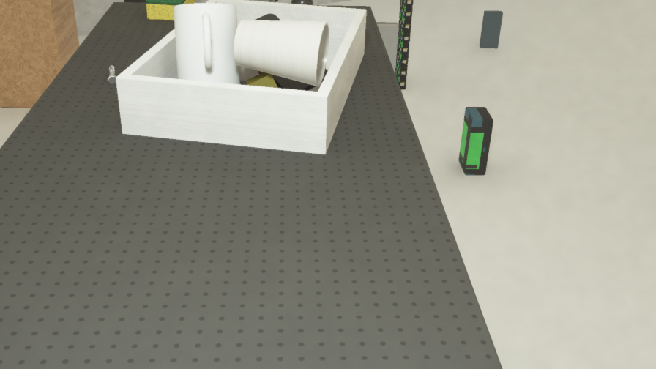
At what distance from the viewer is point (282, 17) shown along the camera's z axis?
46.66 inches

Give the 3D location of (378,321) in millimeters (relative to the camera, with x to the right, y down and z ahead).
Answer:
(43, 115, 610)

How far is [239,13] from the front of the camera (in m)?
1.194

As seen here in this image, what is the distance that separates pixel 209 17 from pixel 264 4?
0.283 meters

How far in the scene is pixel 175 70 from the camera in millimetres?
1034

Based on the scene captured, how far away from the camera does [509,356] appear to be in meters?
1.918

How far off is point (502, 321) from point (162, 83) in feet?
4.768

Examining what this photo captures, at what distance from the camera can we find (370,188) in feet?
2.650

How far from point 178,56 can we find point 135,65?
0.067 metres

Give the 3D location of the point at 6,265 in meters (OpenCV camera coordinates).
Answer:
(-0.295, 0.074, 0.663)

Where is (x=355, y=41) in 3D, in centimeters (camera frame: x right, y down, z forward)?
(4.0, -21.0, 106.2)

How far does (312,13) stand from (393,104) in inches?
9.98

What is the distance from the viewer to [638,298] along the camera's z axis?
215.3 centimetres

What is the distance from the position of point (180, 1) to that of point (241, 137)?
0.546m

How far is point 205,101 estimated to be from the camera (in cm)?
87.0

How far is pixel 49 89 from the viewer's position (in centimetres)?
103.1

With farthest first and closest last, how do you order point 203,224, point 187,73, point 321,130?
point 187,73 > point 321,130 > point 203,224

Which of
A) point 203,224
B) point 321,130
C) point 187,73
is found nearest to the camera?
point 203,224

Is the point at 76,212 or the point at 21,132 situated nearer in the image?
the point at 76,212

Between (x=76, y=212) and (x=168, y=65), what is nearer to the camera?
(x=76, y=212)

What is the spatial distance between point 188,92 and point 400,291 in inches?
15.01

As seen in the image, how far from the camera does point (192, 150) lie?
0.877 m
